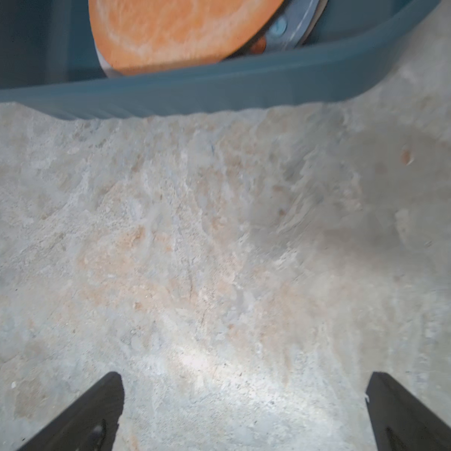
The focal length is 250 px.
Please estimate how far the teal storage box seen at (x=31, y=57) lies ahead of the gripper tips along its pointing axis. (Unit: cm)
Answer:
Approximately 25.7 cm.
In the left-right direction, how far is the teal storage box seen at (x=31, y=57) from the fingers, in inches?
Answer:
Left by 9.1 in.
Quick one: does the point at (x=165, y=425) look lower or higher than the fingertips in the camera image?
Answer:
Lower.
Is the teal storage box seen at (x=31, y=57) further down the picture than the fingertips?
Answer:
No.
